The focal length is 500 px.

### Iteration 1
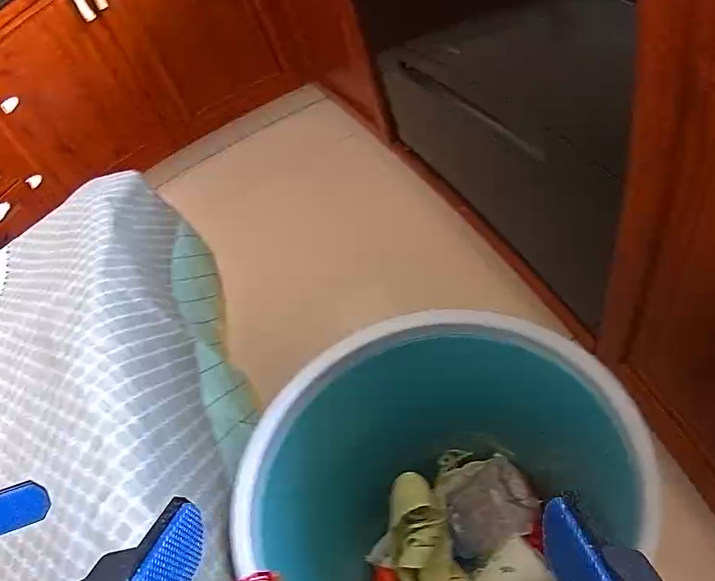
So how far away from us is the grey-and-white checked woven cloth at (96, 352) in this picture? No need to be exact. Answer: Depth: 296 mm.
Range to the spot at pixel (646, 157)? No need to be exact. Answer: Around 360 mm.

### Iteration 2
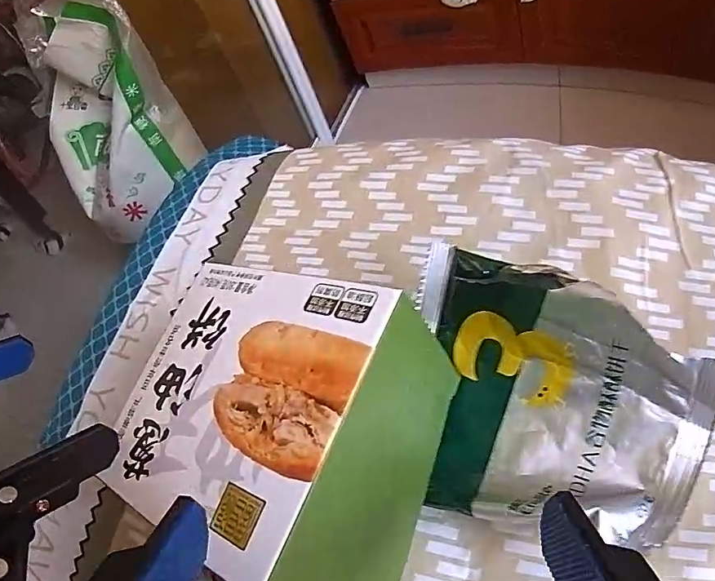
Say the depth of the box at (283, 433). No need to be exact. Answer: Roughly 133 mm.
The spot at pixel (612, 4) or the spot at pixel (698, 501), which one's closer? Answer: Going with the spot at pixel (698, 501).
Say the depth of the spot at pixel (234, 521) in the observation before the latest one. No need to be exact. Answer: 255 mm from the camera.
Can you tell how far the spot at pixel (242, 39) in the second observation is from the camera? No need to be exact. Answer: I'd estimate 841 mm.
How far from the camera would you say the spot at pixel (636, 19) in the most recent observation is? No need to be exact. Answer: 850 mm from the camera.
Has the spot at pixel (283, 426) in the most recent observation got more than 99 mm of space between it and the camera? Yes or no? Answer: Yes
